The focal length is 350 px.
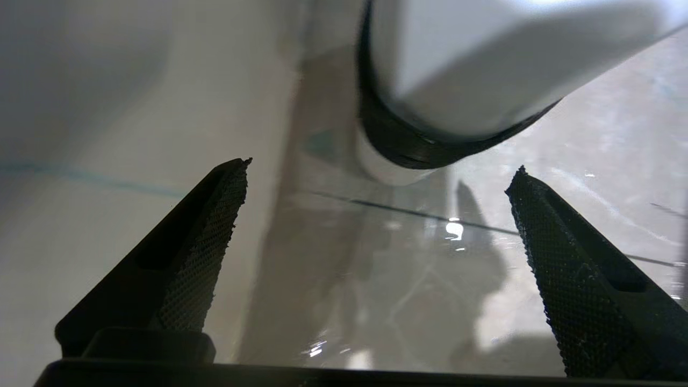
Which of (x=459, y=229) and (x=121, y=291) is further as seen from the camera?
(x=459, y=229)

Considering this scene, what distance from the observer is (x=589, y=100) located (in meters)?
0.261

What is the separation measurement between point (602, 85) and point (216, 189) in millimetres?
295

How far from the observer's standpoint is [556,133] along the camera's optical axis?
26.1 cm

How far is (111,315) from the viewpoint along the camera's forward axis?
6.3 centimetres

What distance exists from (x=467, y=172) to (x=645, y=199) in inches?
5.21

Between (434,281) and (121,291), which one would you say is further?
(434,281)

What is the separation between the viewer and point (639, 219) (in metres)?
0.255

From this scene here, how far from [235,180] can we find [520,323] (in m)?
0.242

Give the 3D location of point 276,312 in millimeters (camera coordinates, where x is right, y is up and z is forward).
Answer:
(-54, -91, 264)

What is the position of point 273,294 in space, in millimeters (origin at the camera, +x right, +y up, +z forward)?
(-56, -78, 265)

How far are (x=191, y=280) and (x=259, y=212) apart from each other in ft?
0.606

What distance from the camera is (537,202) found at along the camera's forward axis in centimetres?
10.5

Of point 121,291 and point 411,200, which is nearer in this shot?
point 121,291

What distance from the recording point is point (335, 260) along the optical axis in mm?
265

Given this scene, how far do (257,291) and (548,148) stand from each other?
0.248 m

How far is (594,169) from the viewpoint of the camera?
0.259 meters

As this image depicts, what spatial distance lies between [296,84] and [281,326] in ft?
0.618

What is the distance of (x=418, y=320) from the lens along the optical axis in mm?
259

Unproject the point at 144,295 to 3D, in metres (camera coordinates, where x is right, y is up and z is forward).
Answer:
(-0.040, -0.020, 0.067)

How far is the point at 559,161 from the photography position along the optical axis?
261 millimetres
